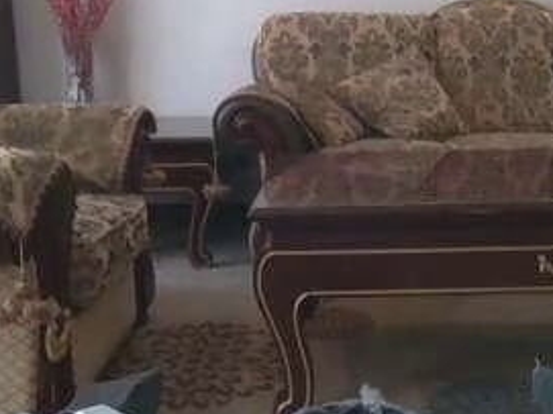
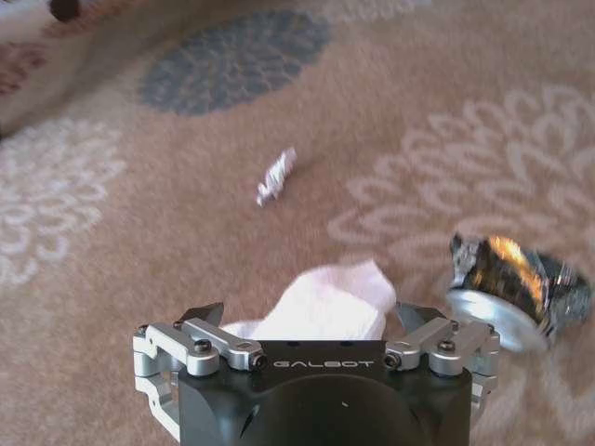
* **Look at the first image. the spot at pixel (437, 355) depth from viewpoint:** 2.16 m
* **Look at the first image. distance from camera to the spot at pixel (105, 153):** 2.26 m
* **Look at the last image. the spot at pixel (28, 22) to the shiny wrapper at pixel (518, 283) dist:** 1.58 m
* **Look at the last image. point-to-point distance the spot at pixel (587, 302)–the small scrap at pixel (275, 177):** 0.29 m
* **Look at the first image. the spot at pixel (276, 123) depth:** 2.83 m
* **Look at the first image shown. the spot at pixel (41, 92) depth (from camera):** 3.75 m
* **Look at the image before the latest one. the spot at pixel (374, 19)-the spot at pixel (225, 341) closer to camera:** the spot at pixel (225, 341)
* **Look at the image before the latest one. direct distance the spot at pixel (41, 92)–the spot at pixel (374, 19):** 1.57 m
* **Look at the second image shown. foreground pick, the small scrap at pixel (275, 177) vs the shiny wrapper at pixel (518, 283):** the shiny wrapper
